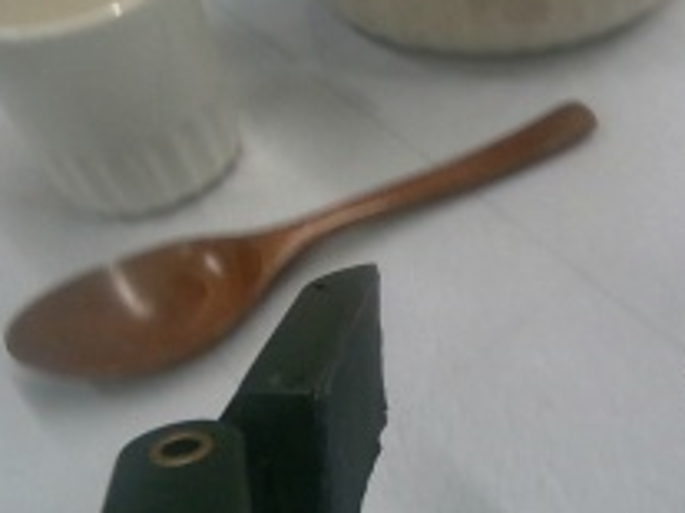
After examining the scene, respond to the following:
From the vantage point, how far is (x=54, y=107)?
21.2cm

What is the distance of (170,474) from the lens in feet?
0.227

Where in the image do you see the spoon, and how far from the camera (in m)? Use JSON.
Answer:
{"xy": [279, 253], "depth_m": 0.216}

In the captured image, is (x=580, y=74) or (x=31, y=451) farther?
(x=580, y=74)

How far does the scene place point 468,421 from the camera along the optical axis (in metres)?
0.174

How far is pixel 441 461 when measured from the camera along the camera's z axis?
169 millimetres

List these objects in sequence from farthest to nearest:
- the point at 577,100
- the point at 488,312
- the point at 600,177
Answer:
the point at 577,100, the point at 600,177, the point at 488,312

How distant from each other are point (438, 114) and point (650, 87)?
7.7 centimetres

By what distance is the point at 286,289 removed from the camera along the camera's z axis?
21.5cm

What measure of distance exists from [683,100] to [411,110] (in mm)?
96

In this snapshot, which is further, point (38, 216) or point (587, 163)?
point (38, 216)

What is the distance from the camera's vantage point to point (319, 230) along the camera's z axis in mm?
221

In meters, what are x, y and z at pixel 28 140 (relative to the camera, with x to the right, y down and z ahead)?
(-0.089, -0.033, 0.231)

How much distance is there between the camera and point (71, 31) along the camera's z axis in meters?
0.196

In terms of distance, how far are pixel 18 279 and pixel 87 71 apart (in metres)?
0.074

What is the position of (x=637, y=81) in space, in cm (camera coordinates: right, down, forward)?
(10.7, -6.4, 24.8)

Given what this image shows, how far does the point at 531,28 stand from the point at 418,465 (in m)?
0.155

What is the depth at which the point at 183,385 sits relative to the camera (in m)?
0.200
